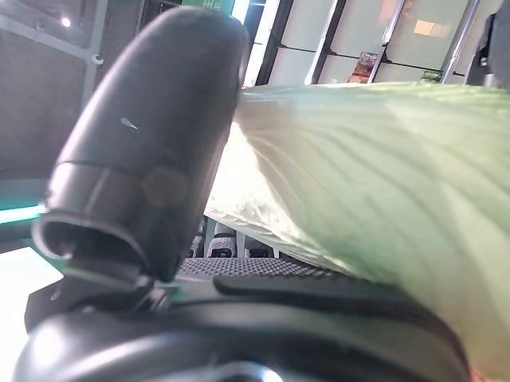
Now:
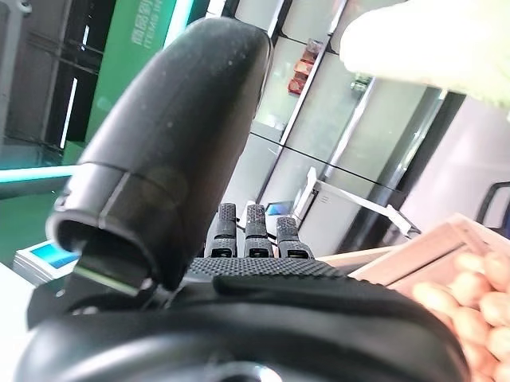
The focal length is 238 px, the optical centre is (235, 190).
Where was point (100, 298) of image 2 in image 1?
on the gripper
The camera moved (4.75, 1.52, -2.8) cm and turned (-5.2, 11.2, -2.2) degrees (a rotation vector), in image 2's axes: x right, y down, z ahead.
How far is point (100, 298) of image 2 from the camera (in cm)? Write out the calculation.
Match in image 1: it moves with the camera, so can't triangulate
Depth by eye: about 4.5 cm
